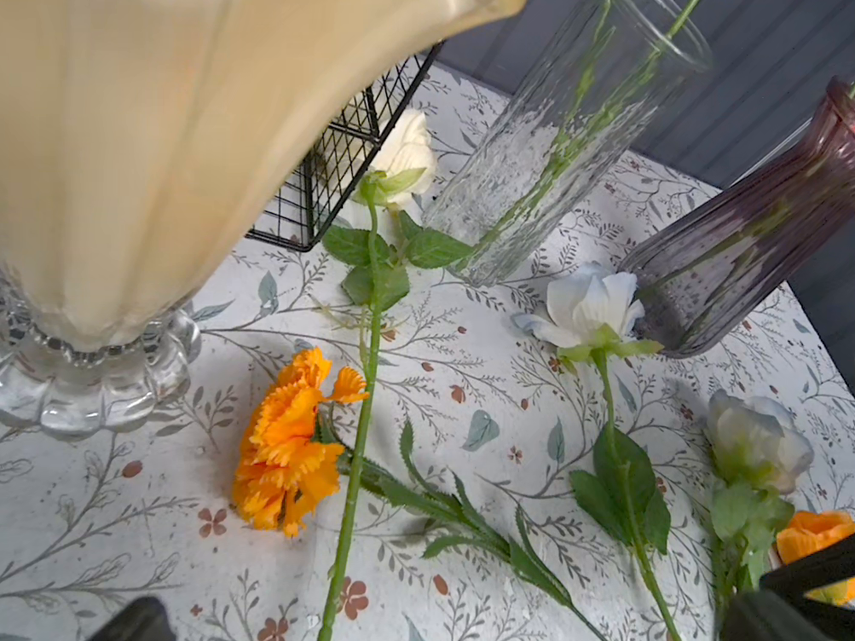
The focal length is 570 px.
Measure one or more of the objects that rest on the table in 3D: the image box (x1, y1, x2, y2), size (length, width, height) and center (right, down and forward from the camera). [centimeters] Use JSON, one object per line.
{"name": "orange flower", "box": [233, 349, 369, 536], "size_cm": [5.7, 3.8, 5.1], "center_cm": [-6.1, 4.9, 25.3]}

